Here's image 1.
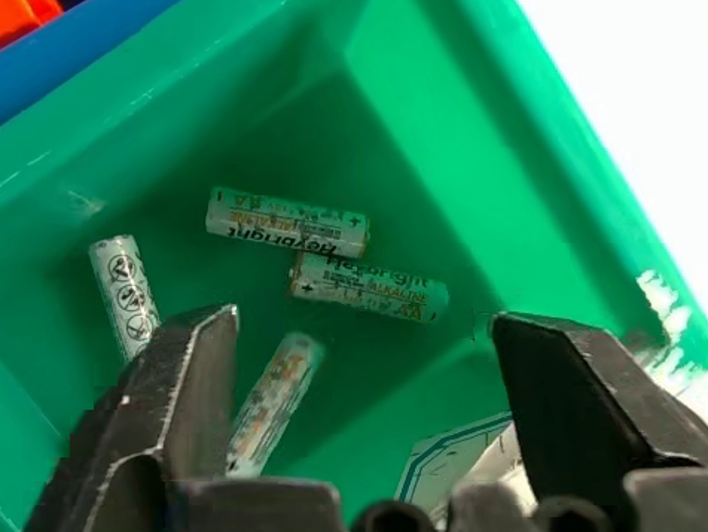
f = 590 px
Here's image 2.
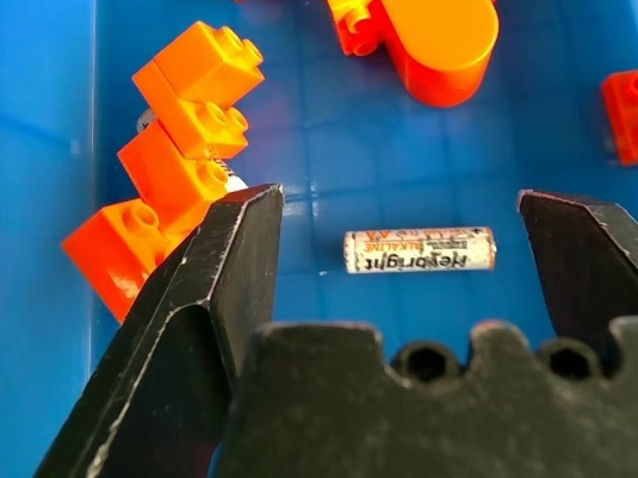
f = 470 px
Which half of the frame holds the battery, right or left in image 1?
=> left
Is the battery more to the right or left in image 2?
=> right
